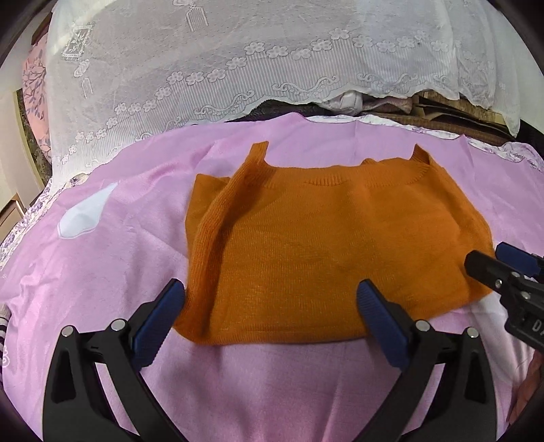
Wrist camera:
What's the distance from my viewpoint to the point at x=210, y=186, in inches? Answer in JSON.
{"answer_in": 8.9}
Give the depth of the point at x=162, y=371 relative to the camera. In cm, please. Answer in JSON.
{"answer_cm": 9.4}
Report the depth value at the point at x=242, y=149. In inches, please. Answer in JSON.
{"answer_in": 12.9}
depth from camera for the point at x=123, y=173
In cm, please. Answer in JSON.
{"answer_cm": 35.6}
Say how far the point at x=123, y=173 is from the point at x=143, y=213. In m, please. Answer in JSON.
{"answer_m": 0.238}
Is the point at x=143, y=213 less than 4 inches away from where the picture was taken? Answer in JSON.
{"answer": false}
